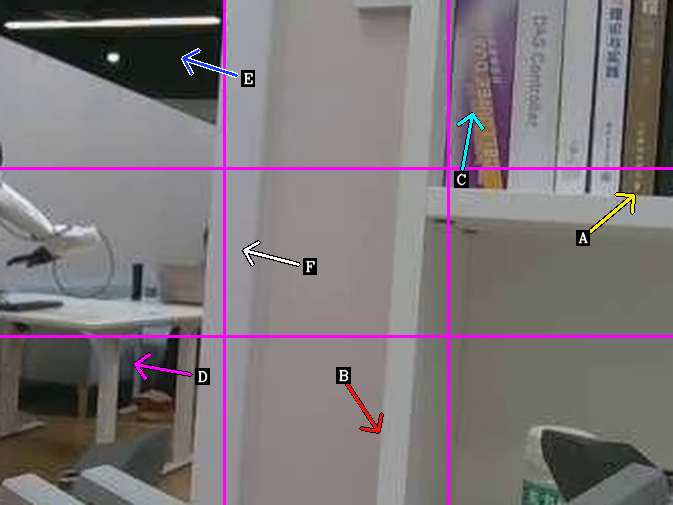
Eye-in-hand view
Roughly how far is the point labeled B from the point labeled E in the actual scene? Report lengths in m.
6.454 meters.
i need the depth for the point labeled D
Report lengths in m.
4.497 meters.
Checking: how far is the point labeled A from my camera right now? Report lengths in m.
0.468 meters.
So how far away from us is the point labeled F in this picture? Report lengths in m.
0.786 meters.
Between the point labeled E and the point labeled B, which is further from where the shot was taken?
The point labeled E.
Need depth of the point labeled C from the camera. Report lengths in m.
0.552 meters.
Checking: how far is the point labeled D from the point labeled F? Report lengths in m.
3.912 meters.
